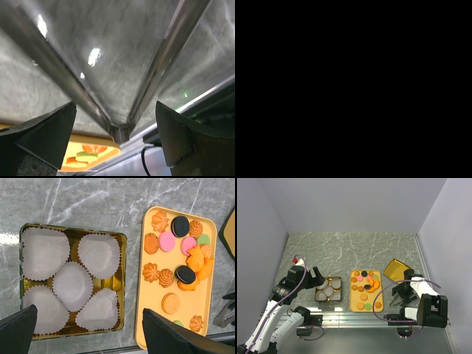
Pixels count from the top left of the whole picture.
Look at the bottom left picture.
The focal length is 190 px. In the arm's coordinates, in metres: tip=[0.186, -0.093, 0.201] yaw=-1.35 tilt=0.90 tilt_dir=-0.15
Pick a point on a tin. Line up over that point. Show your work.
Tin: pixel (121, 292)
Where the gripper would land: (51, 293)
Error right in the image ≈ 0.121 m
Error up in the image ≈ 0.001 m
Image right, in the arm's axes = (cos(yaw), sin(yaw)) = (cos(-1.35), sin(-1.35)) = (0.219, -0.976)
Image up, in the arm's axes = (-sin(yaw), cos(yaw)) = (0.976, 0.219)
Move = error right × image right + error up × image up = 0.121 × (0.219, -0.976) + 0.001 × (0.976, 0.219) = (0.027, -0.118) m
Target = tip + move = (0.186, -0.093) + (0.027, -0.118) = (0.213, -0.211) m
Length of the move = √(0.027² + (-0.118)²) = 0.121 m
Lined up before moving (within 0.02 m)? 0.121 ≥ 0.02, so no
